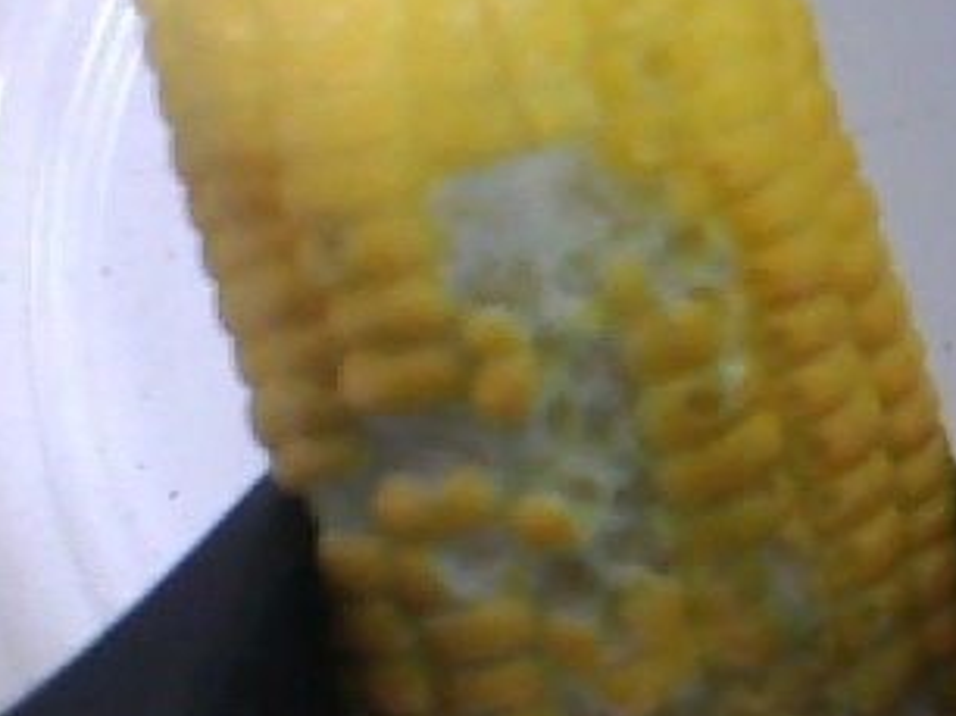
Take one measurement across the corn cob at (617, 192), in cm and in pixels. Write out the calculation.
Real size ≈ 4.1 cm
Edge pixels: (224, 310), (837, 127)
Size in the image = √((837 − 224)² + (310 − 127)²) = 640 px
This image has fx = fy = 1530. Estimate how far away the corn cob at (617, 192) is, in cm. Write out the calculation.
Depth = focal length × real size ÷ size in the image = 1530 × 4.1 ÷ 640 = 9.8 cm
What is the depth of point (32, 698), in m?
0.08
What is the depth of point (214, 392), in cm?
18.6
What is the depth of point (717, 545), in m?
0.10
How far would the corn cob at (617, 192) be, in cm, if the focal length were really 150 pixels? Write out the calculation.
Depth = focal length × real size ÷ size in the image = 150 × 4.1 ÷ 640 = 1.0 cm
